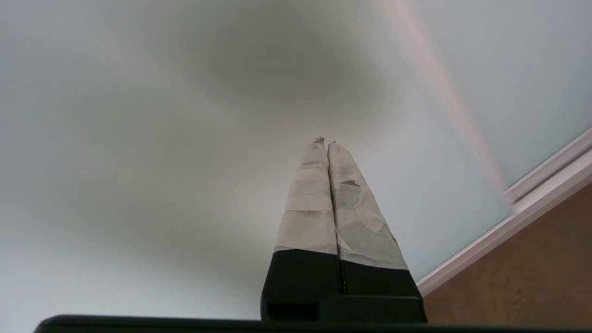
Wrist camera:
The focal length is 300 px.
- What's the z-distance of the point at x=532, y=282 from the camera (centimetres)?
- 57.9 centimeters.
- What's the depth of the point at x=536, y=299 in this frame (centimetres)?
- 57.7 centimeters.
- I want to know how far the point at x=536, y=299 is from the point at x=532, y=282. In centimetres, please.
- 3.1 centimeters.
